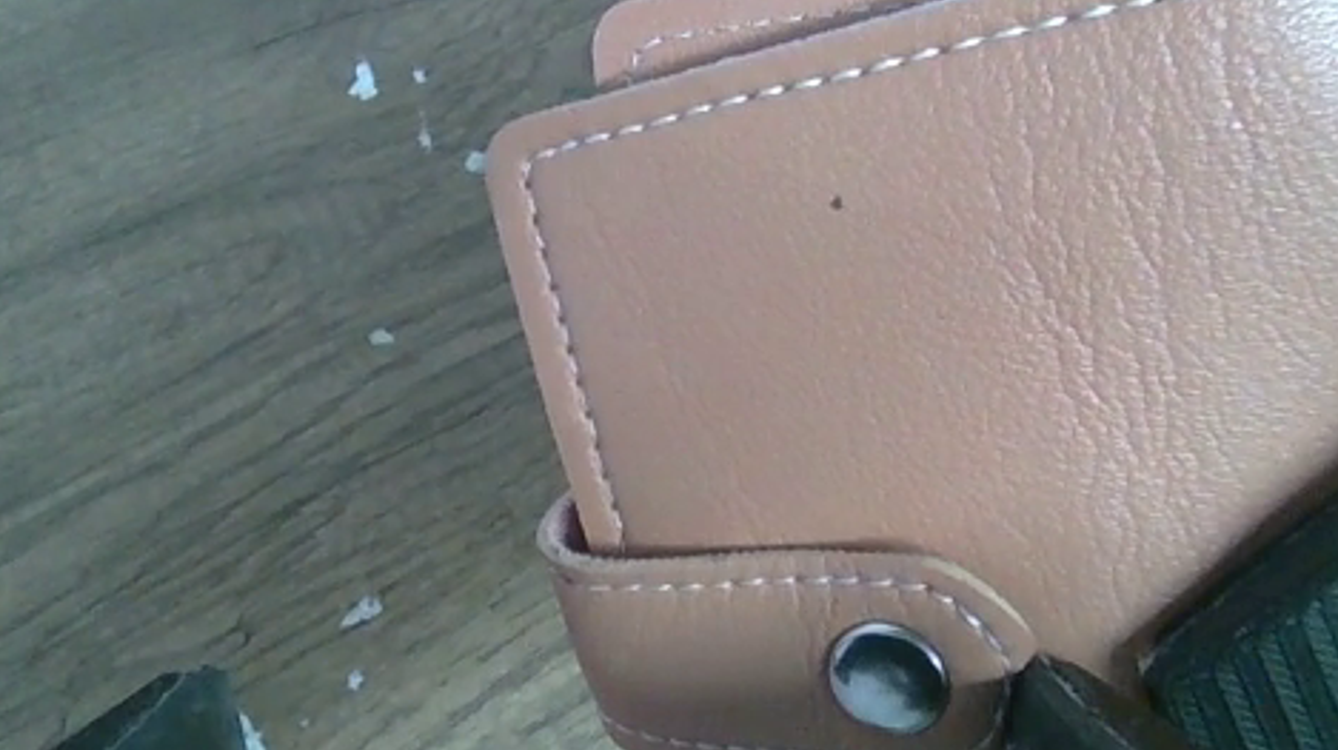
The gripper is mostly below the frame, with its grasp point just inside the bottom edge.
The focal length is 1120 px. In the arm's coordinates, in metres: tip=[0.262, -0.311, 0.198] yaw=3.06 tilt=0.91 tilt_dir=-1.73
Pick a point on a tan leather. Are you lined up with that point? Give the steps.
Tan leather: at (706, 643)
Spot straight below the gripper: (620, 733)
Offset right in the picture ≈ 0.006 m
Offset up in the picture ≈ 0.007 m
Picture right, in the arm's axes = (cos(yaw), sin(yaw)) = (cos(3.06), sin(3.06)) = (-0.997, 0.082)
Picture up, in the arm's axes = (-sin(yaw), cos(yaw)) = (-0.082, -0.997)
Move = offset right × picture right + offset up × picture up = 0.006 × (-0.997, 0.082) + 0.007 × (-0.082, -0.997) = (-0.007, -0.006) m
New position = tip + move = (0.262, -0.311) + (-0.007, -0.006) = (0.255, -0.317) m
Length of the move = √((-0.007)² + (-0.006)²) = 0.009 m
Lined up (within 0.02 m)? 0.009 < 0.02, so yes
